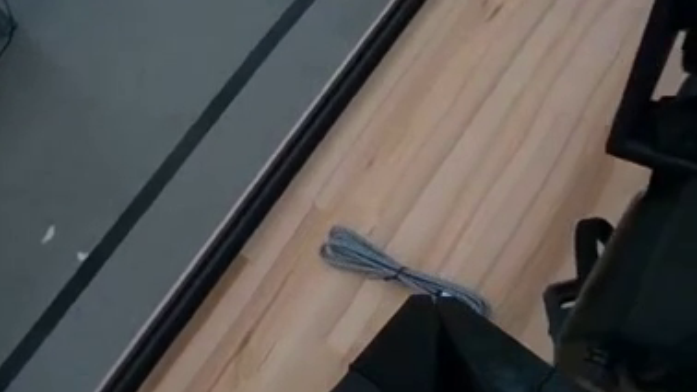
Input: Give the range difference of point (59, 45) relative to point (299, 391). [mm] Return JSON.
Output: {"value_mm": 1859}
Input: Give the range difference of point (181, 142) relative to point (544, 370). [mm] Return JSON.
Output: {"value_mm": 1829}
Input: Give the range difference of point (294, 162) relative to point (631, 374). [mm] Return JSON.
Output: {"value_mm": 457}
Input: From this vantage point, how far off is point (13, 162), in mm? Return JSON.
Output: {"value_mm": 2123}
Input: What is the direct line distance between point (631, 374) and point (294, 162), in mm? Return JSON.
Output: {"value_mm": 483}
